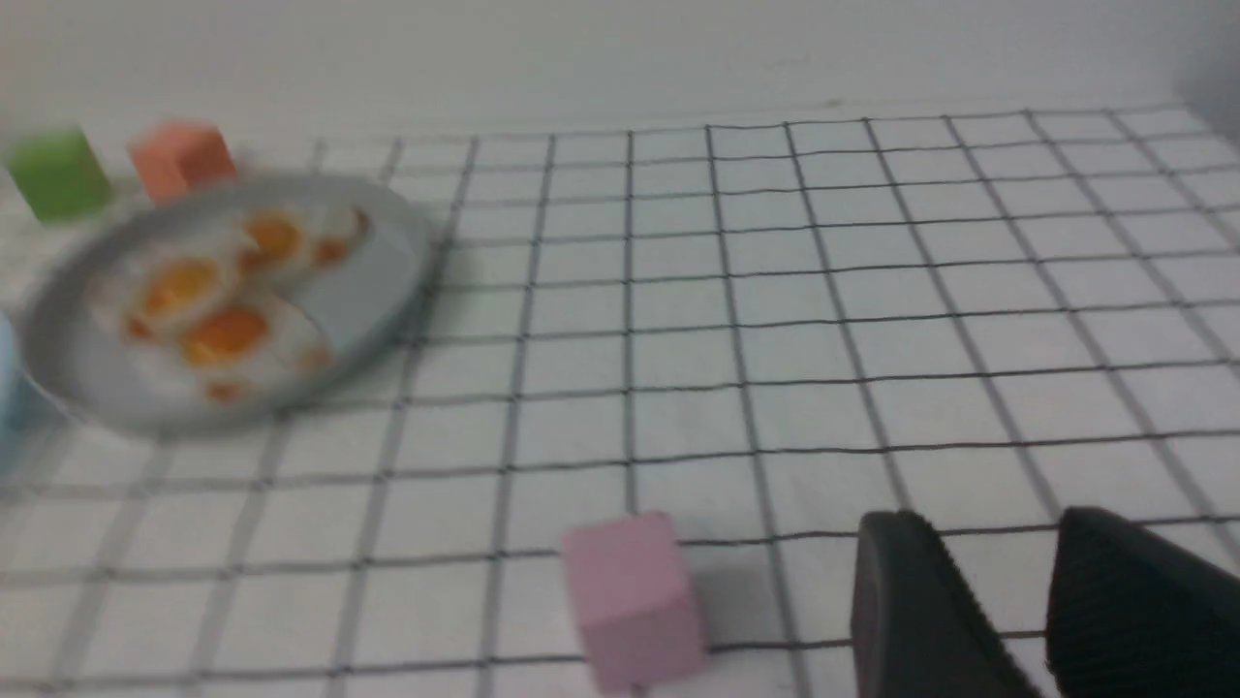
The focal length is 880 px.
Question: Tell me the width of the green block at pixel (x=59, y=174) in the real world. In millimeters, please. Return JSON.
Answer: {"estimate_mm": 44}

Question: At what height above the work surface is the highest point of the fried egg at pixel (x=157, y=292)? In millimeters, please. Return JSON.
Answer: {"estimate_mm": 26}

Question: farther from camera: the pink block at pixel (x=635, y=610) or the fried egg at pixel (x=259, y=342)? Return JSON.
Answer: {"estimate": "fried egg"}

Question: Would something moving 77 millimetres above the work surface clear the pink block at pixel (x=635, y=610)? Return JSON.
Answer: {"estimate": true}

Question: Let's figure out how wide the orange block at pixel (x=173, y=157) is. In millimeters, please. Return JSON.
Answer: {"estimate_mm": 49}

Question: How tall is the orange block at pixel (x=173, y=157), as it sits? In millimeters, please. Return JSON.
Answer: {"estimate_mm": 45}

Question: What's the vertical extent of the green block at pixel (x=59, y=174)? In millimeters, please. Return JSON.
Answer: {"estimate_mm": 48}

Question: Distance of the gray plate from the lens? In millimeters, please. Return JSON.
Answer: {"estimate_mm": 422}

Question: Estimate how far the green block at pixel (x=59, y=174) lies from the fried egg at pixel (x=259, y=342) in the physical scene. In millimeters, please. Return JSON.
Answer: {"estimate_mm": 202}

